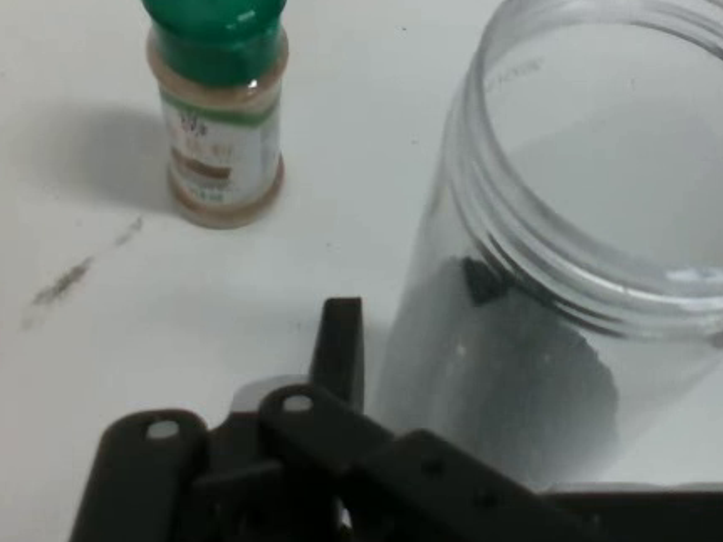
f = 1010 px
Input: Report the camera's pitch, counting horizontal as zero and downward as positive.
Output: Around 64°
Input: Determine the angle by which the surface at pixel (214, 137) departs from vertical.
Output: Around 1°
